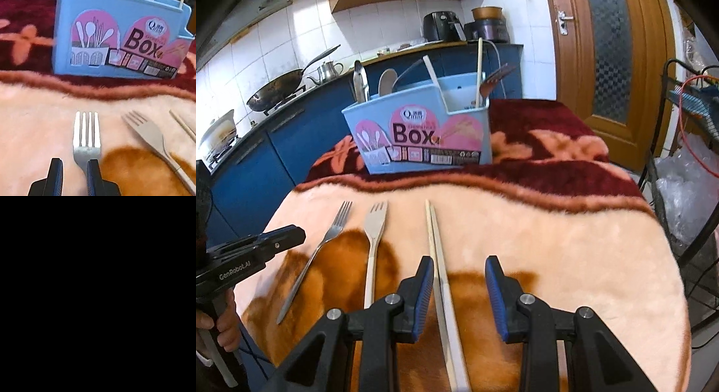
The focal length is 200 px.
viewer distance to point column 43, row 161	15.2 centimetres.
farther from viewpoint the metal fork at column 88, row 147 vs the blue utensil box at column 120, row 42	The blue utensil box.
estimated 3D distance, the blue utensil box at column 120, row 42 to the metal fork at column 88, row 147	12.7 centimetres.
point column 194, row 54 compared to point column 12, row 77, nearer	Point column 12, row 77.
